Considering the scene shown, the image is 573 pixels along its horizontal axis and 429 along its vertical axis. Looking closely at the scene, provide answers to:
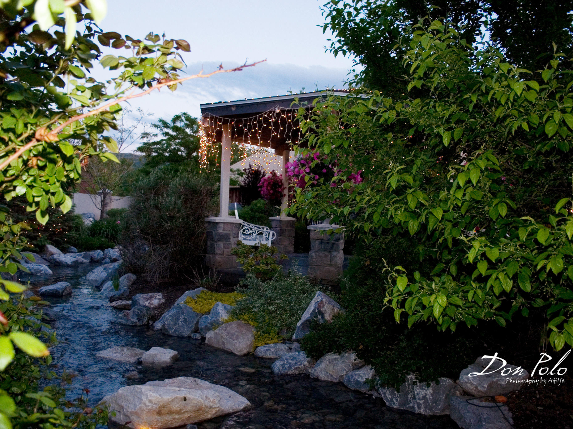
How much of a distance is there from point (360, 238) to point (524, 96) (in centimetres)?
325

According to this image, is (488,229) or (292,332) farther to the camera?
(292,332)

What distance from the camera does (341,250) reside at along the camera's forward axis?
24.3 feet

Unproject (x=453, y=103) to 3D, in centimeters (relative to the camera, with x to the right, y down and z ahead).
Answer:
(91, -60, 244)

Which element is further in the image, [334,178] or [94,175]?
[94,175]

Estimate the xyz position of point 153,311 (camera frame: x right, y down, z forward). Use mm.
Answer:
(-2209, 1611, 7540)

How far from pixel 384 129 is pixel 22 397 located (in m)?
4.26

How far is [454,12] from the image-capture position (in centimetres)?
479

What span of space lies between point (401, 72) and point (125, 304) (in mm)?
6222

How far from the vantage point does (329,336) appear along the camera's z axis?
4.99m

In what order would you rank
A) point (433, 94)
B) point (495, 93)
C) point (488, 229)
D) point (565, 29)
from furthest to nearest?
point (433, 94) → point (565, 29) → point (488, 229) → point (495, 93)

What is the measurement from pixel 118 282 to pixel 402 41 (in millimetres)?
7318

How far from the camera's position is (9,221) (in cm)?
204

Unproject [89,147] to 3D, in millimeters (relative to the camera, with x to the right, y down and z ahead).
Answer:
(-728, -247, 1678)

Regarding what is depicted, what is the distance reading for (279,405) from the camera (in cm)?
422

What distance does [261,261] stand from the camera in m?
7.41

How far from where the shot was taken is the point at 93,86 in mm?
1677

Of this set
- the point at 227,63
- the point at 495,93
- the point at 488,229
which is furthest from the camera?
the point at 488,229

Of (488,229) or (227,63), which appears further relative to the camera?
(488,229)

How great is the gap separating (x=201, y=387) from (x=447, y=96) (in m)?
3.31

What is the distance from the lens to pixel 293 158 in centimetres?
1229

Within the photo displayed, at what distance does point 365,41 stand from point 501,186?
3273 millimetres

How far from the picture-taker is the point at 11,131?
4.84ft
